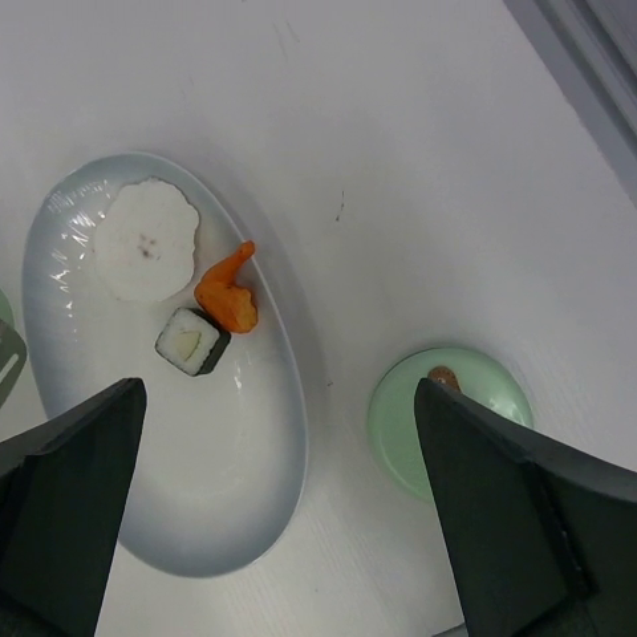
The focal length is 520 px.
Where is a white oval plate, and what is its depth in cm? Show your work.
Location: (223, 445)
Edge pixels: (91, 163), (236, 568)
Apparent size = sqrt((236 - 91)^2 + (568 - 163)^2) = 430 px
True size ≈ 31.6 cm
Distance from the camera = focal length * true size / apparent size = 520 * 31.6 / 430 = 38.2 cm
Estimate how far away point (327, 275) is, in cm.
38.7
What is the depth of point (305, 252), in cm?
39.1
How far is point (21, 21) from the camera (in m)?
0.457
